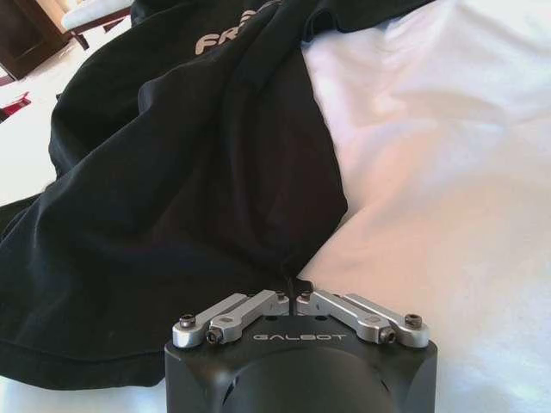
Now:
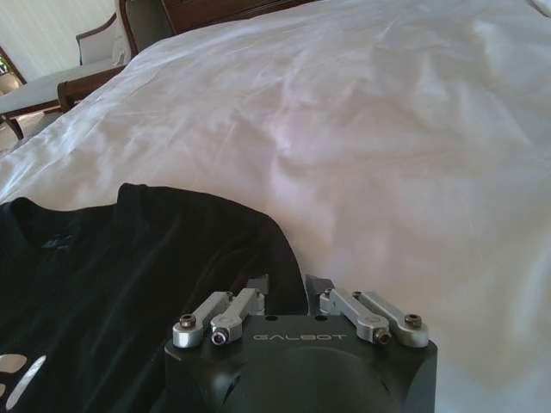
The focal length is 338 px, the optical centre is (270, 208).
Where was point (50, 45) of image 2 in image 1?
out of view
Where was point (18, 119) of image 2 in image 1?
[85, 34]
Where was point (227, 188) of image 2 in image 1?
out of view
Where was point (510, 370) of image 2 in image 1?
out of view
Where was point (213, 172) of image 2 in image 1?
out of view
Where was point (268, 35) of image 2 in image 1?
out of view
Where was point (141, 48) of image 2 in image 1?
out of view
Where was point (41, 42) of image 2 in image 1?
out of view
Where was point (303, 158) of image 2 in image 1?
out of view
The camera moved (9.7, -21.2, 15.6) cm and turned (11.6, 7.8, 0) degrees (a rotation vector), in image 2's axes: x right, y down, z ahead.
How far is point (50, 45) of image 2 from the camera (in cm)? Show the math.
Match in image 1: out of view, so can't triangulate
Estimated depth ≈ 341.4 cm
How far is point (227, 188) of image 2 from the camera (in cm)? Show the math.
Match in image 1: out of view, so can't triangulate
Estimated depth ≈ 37.7 cm
